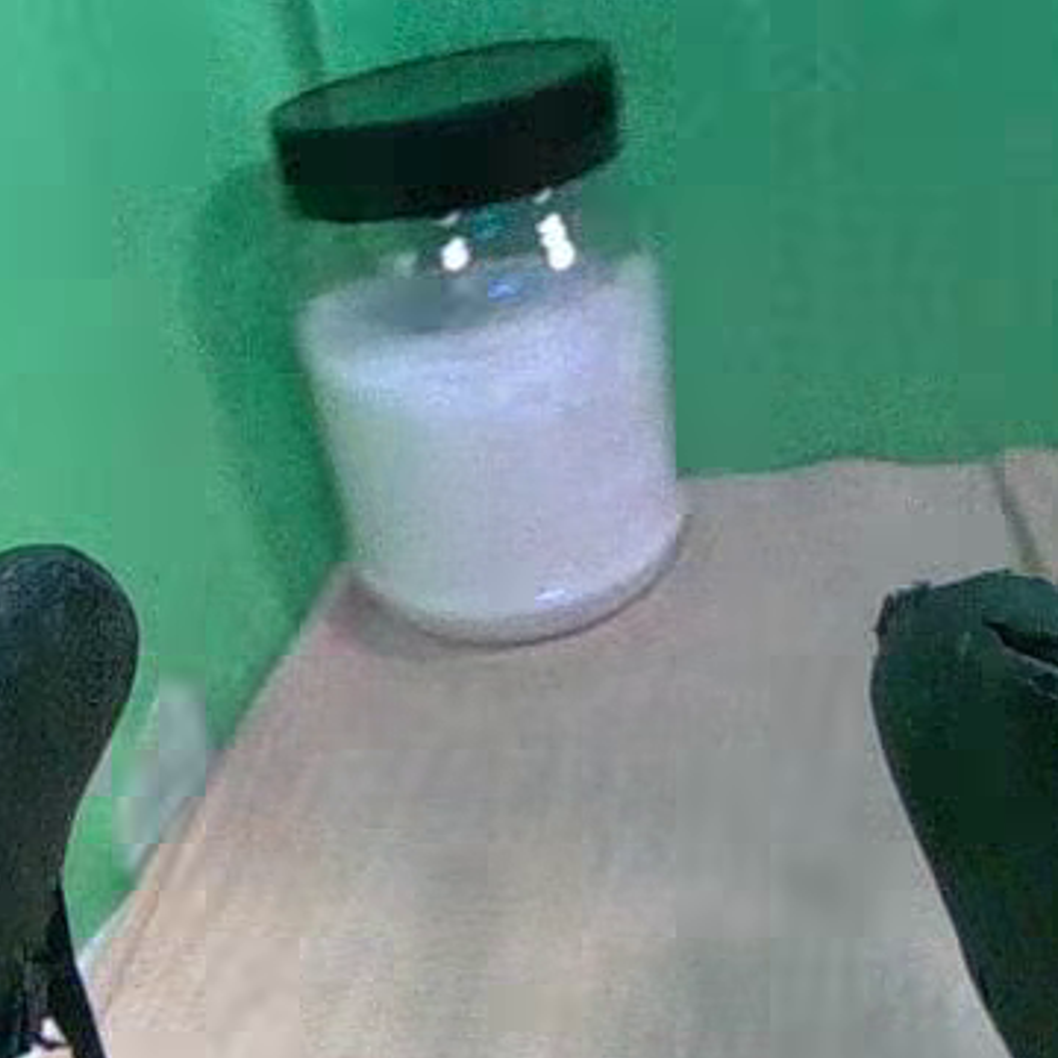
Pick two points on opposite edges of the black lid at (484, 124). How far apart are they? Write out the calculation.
Physical size ≈ 8.5 cm
Edges: (279, 167), (616, 97)
Apparent size = sqrt((616 - 279)^2 + (167 - 97)^2) = 344 px
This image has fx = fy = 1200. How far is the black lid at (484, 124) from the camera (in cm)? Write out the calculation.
Depth = focal length * physical size / apparent size = 1200 * 8.5 / 344 = 29.7 cm
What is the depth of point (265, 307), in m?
0.349
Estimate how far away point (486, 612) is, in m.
0.339
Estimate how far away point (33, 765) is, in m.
0.082
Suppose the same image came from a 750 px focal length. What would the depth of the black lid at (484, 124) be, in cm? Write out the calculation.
Depth = focal length * physical size / apparent size = 750 * 8.5 / 344 = 18.5 cm
